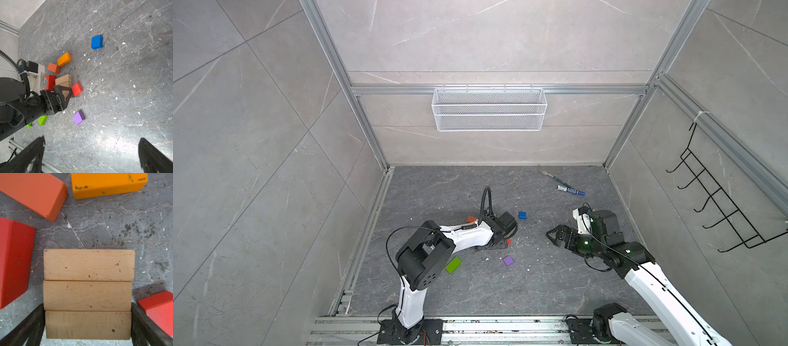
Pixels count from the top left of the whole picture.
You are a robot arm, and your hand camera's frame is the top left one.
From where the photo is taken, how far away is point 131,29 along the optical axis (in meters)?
0.232

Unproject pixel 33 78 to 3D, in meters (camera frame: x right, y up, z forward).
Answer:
(-0.144, 0.021, 0.276)

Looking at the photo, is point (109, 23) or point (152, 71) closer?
point (152, 71)

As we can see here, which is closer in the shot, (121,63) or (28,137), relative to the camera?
(121,63)

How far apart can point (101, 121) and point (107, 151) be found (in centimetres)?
7.2

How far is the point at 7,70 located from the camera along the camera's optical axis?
701 millimetres

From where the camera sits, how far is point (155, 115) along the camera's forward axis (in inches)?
7.52

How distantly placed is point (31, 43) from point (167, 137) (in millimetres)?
694

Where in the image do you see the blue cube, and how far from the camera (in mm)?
(97, 42), 273 mm

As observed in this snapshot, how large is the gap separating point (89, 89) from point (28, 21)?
62.8cm

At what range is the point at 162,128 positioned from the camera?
0.182 meters

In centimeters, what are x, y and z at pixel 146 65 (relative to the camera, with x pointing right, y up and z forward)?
(13.2, 4.3, 20.7)

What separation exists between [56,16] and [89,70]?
306 millimetres

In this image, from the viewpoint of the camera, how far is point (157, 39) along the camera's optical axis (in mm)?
197

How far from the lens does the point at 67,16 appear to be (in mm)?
387

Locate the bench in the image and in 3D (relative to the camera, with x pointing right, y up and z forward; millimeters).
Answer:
[168,90], at (160, -7, 180)

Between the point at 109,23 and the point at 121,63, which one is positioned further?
the point at 109,23

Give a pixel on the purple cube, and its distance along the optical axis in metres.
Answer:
(78, 117), 0.297 metres

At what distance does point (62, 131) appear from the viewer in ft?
1.182

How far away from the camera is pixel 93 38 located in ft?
0.923
